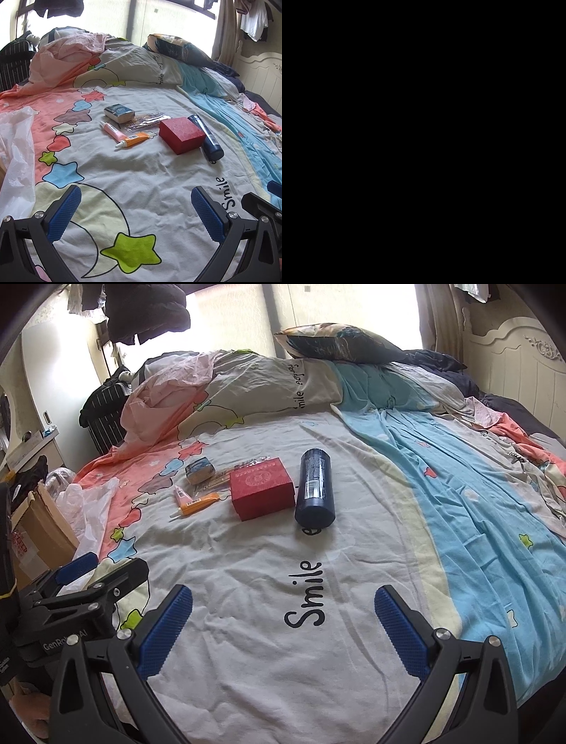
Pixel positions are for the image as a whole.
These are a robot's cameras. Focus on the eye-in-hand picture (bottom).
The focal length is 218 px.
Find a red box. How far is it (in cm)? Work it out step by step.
Location: (262, 493)
Edges: (231, 496), (291, 479)
Size in pixels = sqrt((291 - 231)^2 + (496 - 479)^2) = 62 px
True size: about 7.0 cm
Depth = focal length * true size / size in pixels = 218 * 7.0 / 62 = 24.6 cm
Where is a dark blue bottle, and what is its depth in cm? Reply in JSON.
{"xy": [314, 488], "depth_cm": 23.4}
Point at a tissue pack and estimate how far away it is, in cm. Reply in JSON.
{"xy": [200, 472], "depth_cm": 32.0}
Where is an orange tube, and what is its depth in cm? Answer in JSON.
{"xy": [196, 502], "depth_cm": 28.4}
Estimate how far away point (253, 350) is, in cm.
104.3
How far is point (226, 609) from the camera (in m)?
0.18
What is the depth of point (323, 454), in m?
0.29
